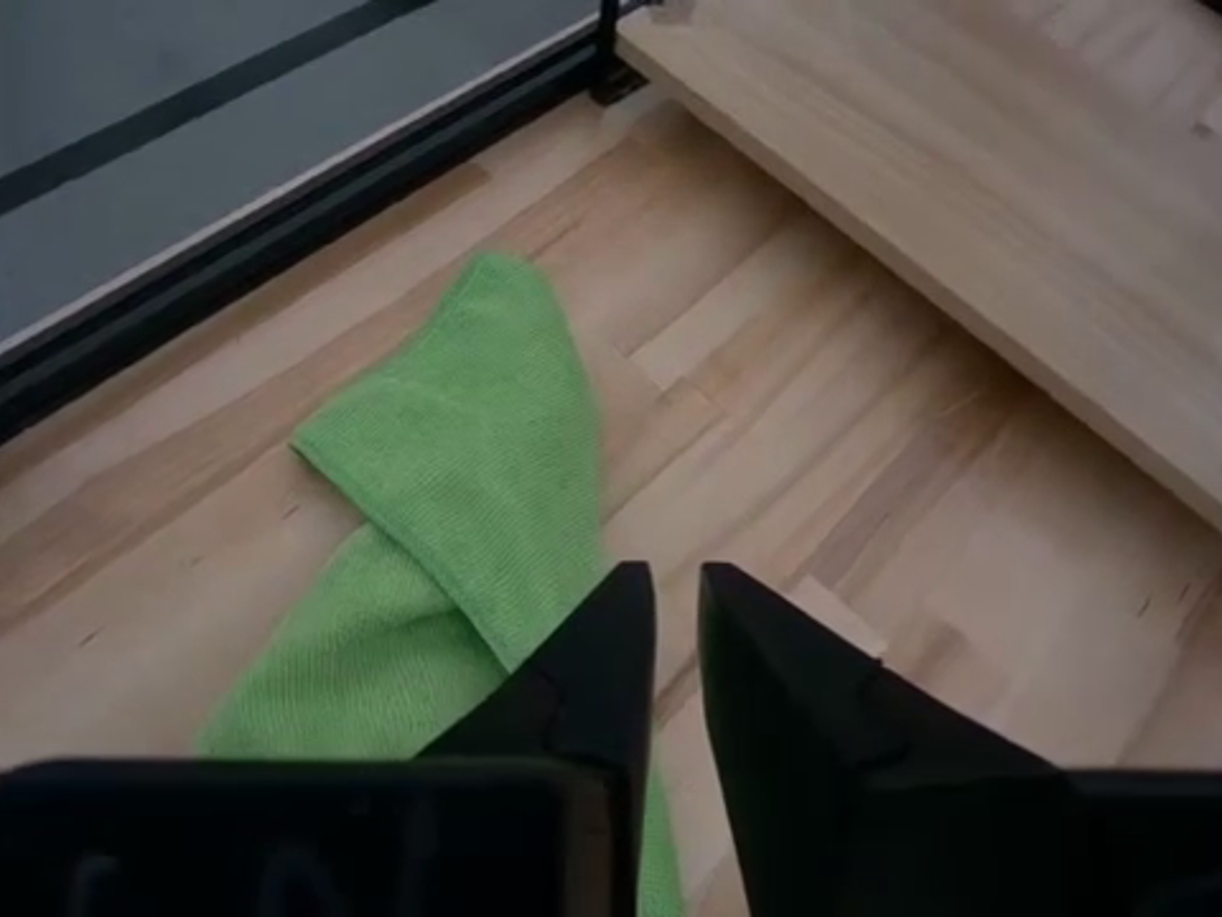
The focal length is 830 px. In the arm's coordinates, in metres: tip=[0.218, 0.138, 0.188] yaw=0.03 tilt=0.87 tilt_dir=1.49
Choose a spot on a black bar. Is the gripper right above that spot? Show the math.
Black bar: at (19, 390)
Spot straight below the gripper: (560, 812)
Gap right in the picture ~ -0.214 m
Gap up in the picture ~ 0.141 m
Picture right, in the arm's axes = (cos(yaw), sin(yaw)) = (cos(0.03), sin(0.03)) = (1.000, 0.030)
Picture up, in the arm's axes = (-sin(yaw), cos(yaw)) = (-0.030, 1.000)
Move = gap right * picture right + gap up * picture up = -0.214 * (1.000, 0.030) + 0.141 * (-0.030, 1.000) = (-0.218, 0.135) m
Target = tip + move = (0.218, 0.138) + (-0.218, 0.135) = (0.000, 0.273) m
Length of the move = sqrt((-0.218)**2 + 0.135**2) = 0.256 m
Lined up (within 0.02 m)? 0.256 >= 0.02, so no
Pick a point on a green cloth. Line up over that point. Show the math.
Green cloth: at (454, 441)
Spot straight below the gripper: (560, 812)
Gap right in the picture ~ -0.046 m
Gap up in the picture ~ 0.121 m
Picture right, in the arm's axes = (cos(yaw), sin(yaw)) = (cos(0.03), sin(0.03)) = (1.000, 0.030)
Picture up, in the arm's axes = (-sin(yaw), cos(yaw)) = (-0.030, 1.000)
Move = gap right * picture right + gap up * picture up = -0.046 * (1.000, 0.030) + 0.121 * (-0.030, 1.000) = (-0.050, 0.120) m
Target = tip + move = (0.218, 0.138) + (-0.050, 0.120) = (0.168, 0.258) m
Length of the move = sqrt((-0.050)**2 + 0.120**2) = 0.130 m
Lined up before moving (within 0.02 m)? 0.130 >= 0.02, so no
